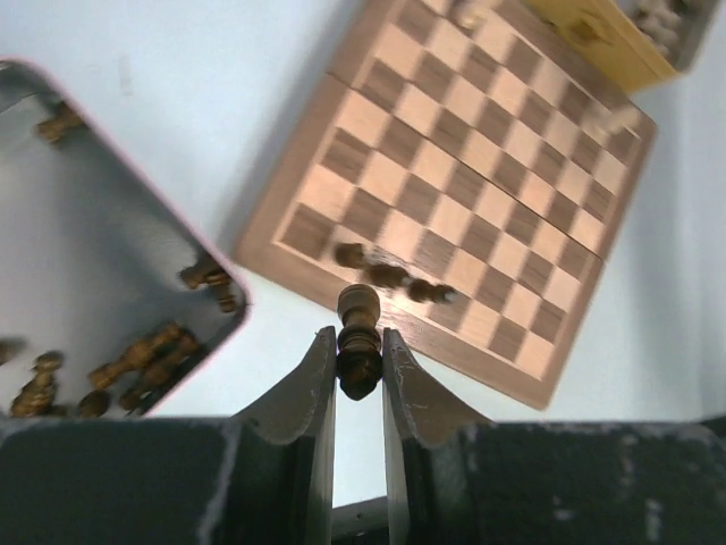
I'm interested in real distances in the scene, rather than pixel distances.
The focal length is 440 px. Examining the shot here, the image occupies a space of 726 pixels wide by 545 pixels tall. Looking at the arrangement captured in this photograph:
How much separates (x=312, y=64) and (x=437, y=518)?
327mm

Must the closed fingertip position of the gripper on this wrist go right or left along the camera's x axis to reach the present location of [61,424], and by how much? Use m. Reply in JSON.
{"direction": "left", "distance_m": 0.022}

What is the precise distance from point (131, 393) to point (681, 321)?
1.690 feet

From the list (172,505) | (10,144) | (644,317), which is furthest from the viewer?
(644,317)

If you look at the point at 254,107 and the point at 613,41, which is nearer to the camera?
the point at 254,107

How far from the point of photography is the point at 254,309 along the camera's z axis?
31.1 cm

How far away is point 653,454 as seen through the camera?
32mm

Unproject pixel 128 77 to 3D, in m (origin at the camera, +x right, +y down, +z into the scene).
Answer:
(-0.150, -0.125, 0.277)

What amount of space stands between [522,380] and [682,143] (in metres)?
0.312

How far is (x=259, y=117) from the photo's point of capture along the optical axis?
1.006 feet

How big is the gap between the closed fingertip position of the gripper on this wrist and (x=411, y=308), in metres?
0.181

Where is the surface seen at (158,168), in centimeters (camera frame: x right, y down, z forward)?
(-13.5, -6.9, 28.6)

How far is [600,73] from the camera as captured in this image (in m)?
0.382

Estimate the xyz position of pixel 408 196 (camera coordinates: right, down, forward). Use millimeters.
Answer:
(30, -57, 321)

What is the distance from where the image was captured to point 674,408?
46.5 centimetres

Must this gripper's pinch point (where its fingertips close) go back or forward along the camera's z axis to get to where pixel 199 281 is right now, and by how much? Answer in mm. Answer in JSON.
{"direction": "forward", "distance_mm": 132}

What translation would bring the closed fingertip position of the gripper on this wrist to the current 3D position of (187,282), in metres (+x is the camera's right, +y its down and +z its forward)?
(-0.112, -0.014, 0.132)

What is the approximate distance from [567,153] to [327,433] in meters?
0.360

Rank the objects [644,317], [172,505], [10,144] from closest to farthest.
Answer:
[172,505] → [10,144] → [644,317]

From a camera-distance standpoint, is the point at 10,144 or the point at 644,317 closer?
the point at 10,144

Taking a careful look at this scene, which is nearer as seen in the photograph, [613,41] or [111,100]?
[111,100]

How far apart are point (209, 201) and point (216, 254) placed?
0.219ft

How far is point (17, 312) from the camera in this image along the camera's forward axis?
25.8 centimetres

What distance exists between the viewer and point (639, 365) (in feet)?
1.457

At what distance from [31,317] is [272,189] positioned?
0.533ft

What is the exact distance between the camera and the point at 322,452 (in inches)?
3.18

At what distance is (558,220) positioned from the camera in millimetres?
370
